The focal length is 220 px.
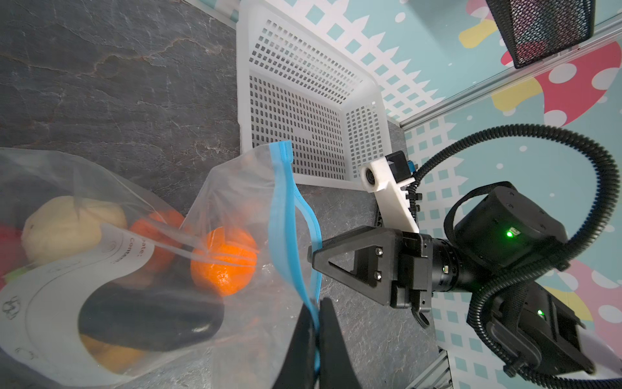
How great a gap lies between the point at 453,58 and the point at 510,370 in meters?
0.64

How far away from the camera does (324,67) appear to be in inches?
17.82

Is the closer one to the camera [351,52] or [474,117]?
[351,52]

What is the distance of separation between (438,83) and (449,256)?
0.62 m

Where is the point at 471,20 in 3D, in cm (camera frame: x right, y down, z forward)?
(34.6, -34.7, 48.2)

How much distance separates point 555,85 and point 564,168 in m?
0.21

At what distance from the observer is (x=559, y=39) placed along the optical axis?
33.4cm

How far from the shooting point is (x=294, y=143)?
445 mm

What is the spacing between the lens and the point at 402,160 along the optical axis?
0.23 m

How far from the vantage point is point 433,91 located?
2.287ft

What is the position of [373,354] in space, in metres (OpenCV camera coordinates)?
(0.127, 0.338, 0.473)

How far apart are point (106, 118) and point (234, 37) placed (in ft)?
0.84

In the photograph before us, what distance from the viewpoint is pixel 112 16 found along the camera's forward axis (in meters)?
0.29

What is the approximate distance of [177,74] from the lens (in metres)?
0.33

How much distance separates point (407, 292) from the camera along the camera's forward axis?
19.8 centimetres

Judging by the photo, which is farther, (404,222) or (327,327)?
(404,222)

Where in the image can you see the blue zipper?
(281, 208)

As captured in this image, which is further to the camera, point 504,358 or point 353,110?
point 353,110
